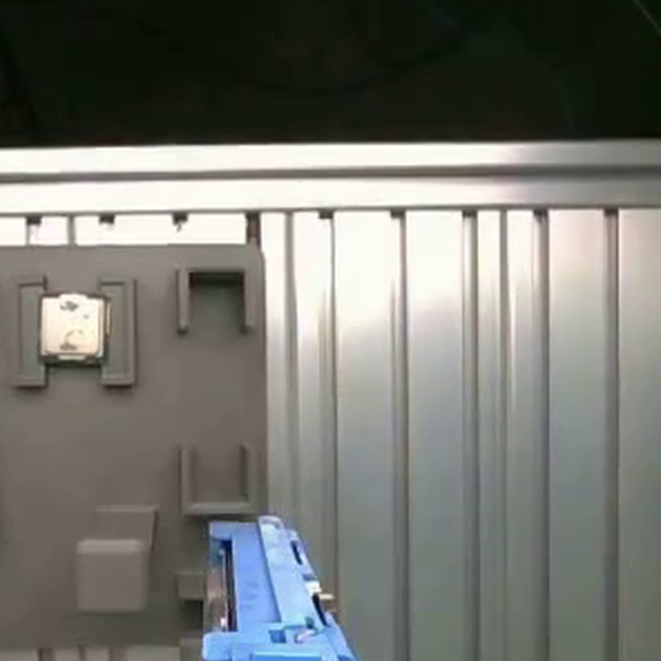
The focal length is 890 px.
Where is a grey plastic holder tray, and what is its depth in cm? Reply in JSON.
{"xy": [77, 391], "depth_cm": 47.2}
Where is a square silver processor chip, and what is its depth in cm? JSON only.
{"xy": [72, 318], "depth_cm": 45.9}
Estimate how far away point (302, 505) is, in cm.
48.6
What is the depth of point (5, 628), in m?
0.48
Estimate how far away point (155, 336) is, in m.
0.47
